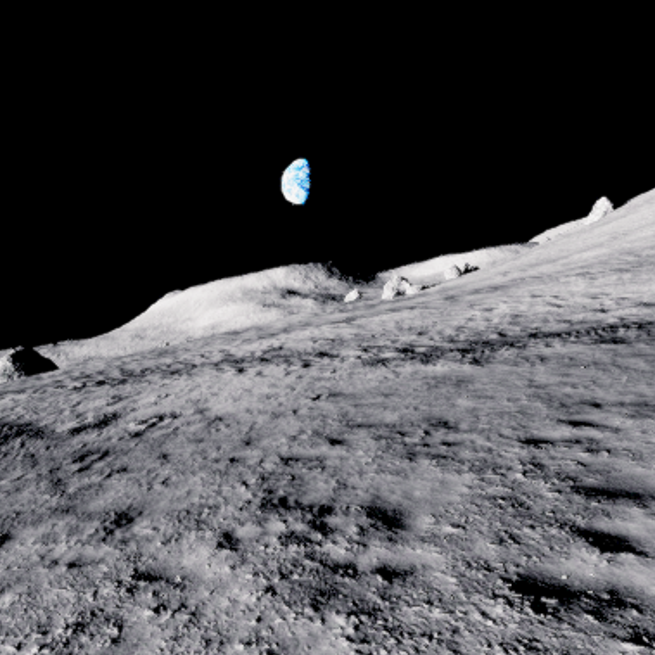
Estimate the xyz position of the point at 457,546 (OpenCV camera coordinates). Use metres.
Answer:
(1.25, 2.15, 6.08)

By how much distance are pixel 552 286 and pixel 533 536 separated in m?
34.1

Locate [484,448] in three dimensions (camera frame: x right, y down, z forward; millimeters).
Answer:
(2338, 1774, 9100)

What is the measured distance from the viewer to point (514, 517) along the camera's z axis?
21.5ft

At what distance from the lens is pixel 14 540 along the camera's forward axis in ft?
28.0

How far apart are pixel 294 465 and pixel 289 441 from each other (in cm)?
182

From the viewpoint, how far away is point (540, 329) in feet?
73.8

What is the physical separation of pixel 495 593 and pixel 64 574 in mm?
5029

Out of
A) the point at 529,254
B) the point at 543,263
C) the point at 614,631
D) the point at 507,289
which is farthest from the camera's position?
the point at 529,254

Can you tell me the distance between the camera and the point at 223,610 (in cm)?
555

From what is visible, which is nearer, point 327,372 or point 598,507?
point 598,507

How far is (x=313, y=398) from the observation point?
53.9 feet

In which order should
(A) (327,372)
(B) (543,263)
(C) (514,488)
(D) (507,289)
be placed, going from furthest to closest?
(B) (543,263) → (D) (507,289) → (A) (327,372) → (C) (514,488)

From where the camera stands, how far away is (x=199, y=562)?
6.69 metres

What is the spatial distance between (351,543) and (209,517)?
98.1 inches

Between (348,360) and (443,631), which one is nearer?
(443,631)

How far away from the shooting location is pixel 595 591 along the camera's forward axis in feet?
16.3

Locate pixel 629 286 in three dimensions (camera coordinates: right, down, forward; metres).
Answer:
(14.81, -2.29, 29.15)

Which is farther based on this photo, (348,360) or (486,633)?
(348,360)

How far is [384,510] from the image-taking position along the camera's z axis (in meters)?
7.32

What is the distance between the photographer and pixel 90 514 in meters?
9.19

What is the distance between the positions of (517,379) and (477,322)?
1567 centimetres

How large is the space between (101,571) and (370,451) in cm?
470
